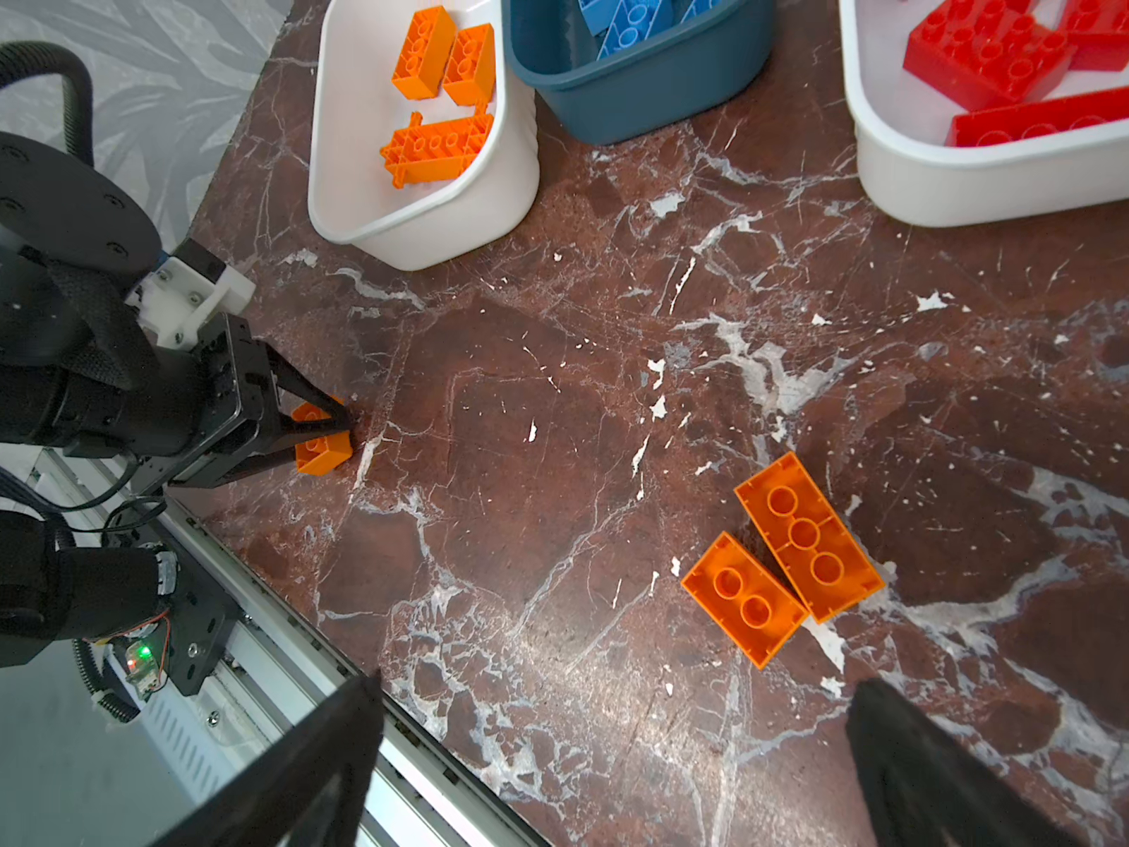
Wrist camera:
How wide is the short brick at (744, 598) where the fingers would close on it? approximately 0.032 metres
Report the depth value at the teal tub. approximately 0.285 metres
Check which of the table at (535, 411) and the long brick at (807, 535) is farther from the camera. the table
